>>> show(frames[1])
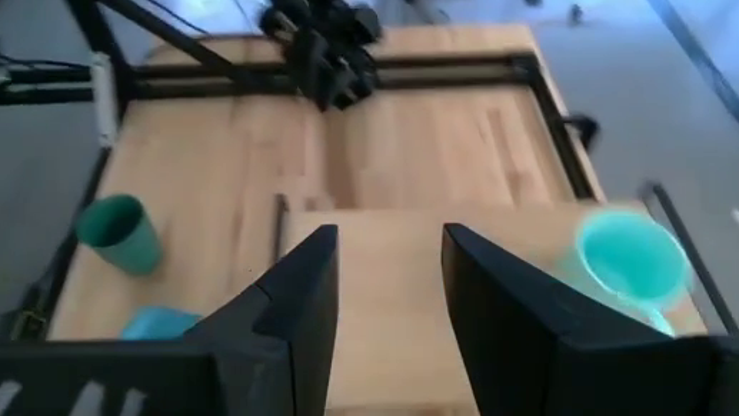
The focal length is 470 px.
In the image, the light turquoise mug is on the right.
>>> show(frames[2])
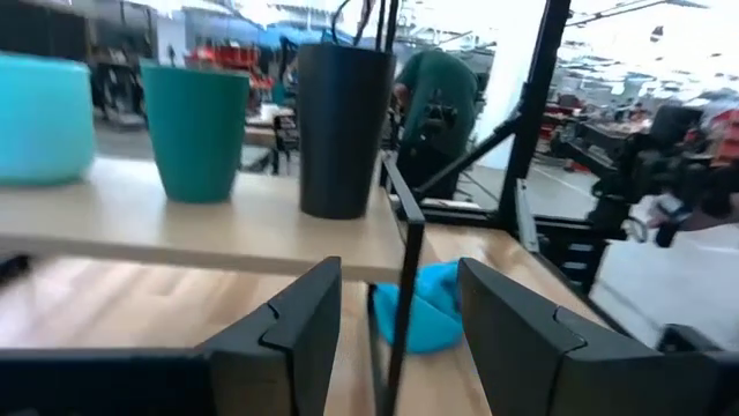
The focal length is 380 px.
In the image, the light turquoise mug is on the left.
